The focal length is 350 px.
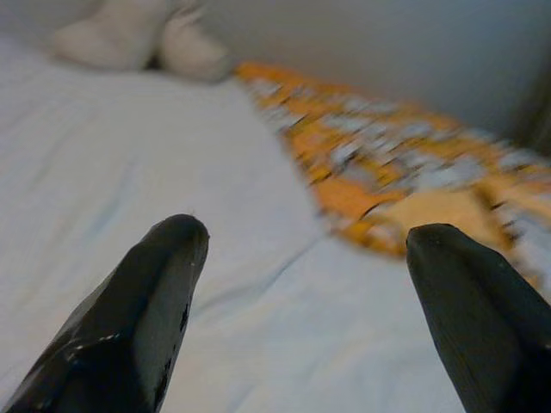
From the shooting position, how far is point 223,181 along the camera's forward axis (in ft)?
1.651

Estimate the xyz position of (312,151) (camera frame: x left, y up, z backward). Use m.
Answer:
(-0.058, 0.106, -0.640)

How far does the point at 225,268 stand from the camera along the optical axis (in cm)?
34.0

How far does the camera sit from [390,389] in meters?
0.265

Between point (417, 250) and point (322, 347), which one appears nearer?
point (417, 250)

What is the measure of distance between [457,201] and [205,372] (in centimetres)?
37.4

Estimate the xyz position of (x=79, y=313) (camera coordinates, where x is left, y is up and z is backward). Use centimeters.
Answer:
(3.6, -1.9, -6.2)

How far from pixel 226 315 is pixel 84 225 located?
0.179 metres

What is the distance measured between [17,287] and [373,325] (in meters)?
0.293

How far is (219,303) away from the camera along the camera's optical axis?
300 millimetres

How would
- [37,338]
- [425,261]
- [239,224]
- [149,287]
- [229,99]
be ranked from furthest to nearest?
[229,99] > [239,224] > [37,338] > [425,261] > [149,287]

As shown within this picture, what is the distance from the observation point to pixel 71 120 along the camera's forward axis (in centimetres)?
57.2

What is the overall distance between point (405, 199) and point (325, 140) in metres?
0.266

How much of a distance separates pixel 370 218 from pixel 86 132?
1.473 ft

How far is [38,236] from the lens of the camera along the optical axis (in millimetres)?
323

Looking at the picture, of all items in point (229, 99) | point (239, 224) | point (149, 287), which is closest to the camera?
point (149, 287)

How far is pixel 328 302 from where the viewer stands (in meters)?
0.330

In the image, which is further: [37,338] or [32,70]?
[32,70]

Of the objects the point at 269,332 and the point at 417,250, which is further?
the point at 269,332

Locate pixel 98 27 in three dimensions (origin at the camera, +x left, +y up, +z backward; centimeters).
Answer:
(46.5, 46.8, -89.0)

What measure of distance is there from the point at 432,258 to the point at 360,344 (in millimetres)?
231

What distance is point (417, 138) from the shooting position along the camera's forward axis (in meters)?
0.884

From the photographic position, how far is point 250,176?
535 millimetres
